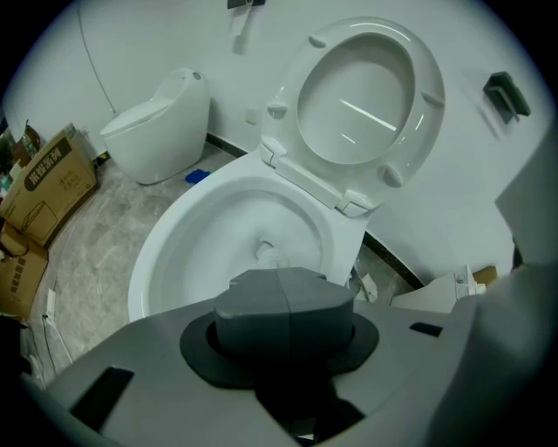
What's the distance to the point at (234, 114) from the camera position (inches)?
26.4 inches
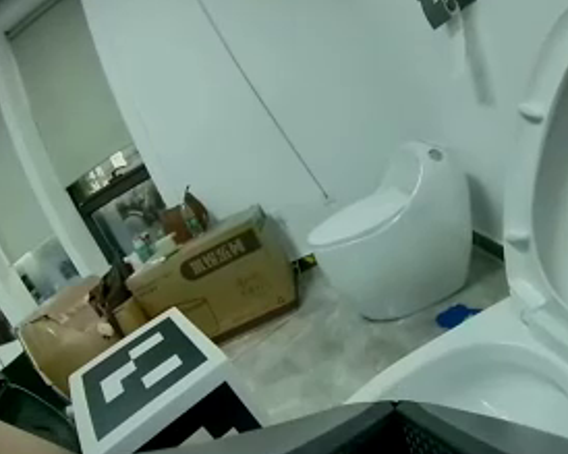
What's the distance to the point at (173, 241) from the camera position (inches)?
70.2 inches
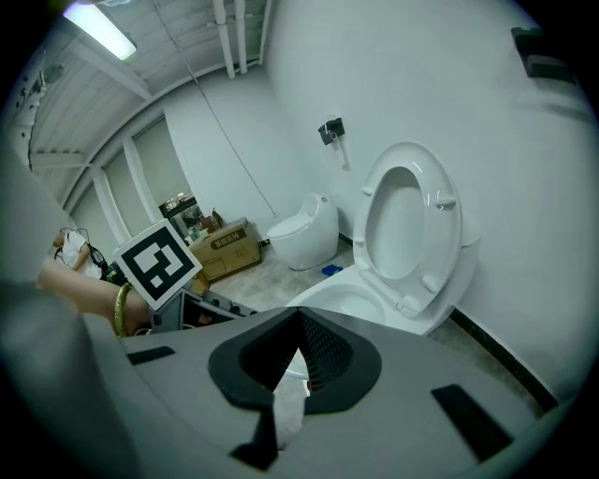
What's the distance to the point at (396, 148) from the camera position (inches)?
11.2 inches
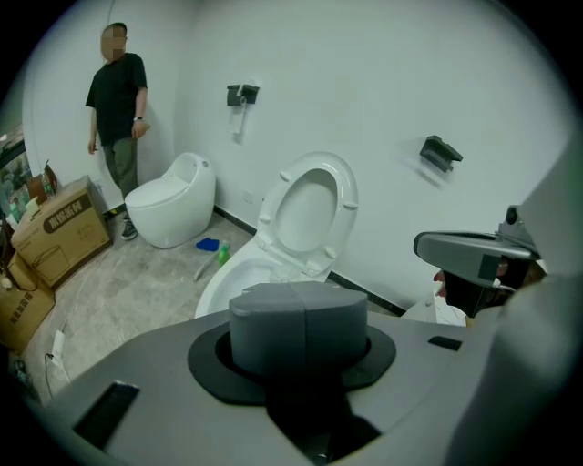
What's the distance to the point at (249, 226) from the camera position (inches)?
45.5 inches
